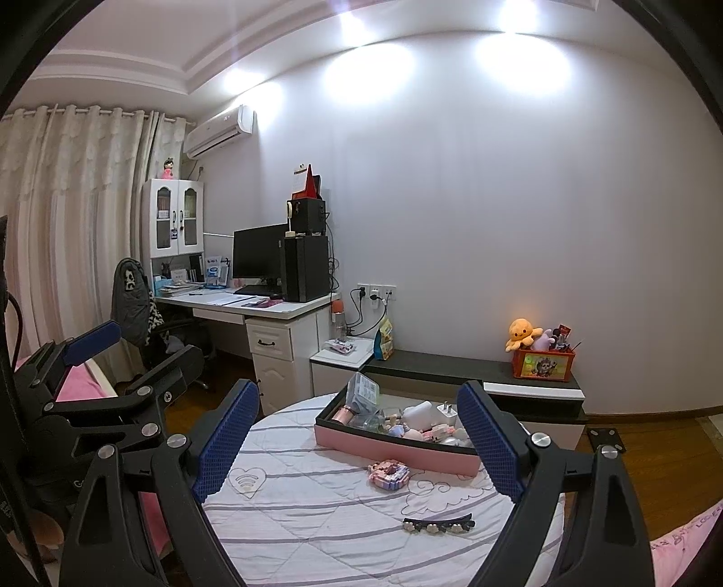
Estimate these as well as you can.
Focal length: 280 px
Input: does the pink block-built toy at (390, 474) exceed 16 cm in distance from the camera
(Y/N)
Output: Y
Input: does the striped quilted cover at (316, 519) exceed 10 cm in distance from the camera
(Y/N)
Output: Y
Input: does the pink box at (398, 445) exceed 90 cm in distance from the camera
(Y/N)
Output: N
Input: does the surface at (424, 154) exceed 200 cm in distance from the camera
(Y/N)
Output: N
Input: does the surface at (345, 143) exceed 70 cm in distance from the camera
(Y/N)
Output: Y
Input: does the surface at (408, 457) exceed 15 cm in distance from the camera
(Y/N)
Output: Y
